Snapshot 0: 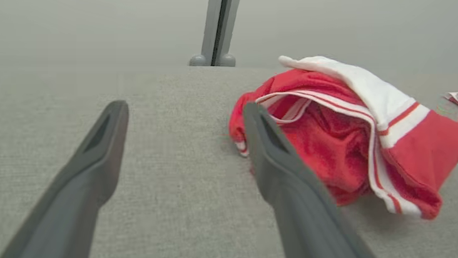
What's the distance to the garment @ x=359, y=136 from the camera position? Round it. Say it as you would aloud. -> twenty-three centimetres
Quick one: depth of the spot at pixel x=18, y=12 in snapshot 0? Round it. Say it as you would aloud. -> fifty-four centimetres
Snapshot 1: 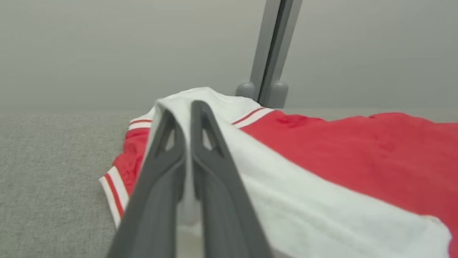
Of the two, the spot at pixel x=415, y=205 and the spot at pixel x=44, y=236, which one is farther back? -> the spot at pixel x=415, y=205
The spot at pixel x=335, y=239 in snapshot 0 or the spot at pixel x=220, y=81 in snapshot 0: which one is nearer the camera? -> the spot at pixel x=335, y=239 in snapshot 0
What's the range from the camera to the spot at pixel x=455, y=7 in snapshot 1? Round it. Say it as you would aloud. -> sixty-four centimetres
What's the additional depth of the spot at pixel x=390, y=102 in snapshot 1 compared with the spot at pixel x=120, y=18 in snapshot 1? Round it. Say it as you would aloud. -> twenty-seven centimetres
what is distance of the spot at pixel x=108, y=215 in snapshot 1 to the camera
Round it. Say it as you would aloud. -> twenty-one centimetres
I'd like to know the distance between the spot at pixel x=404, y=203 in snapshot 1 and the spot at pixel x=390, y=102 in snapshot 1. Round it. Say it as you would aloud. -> fifty-nine centimetres
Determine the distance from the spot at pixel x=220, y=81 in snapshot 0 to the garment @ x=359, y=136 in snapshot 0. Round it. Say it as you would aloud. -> twenty centimetres
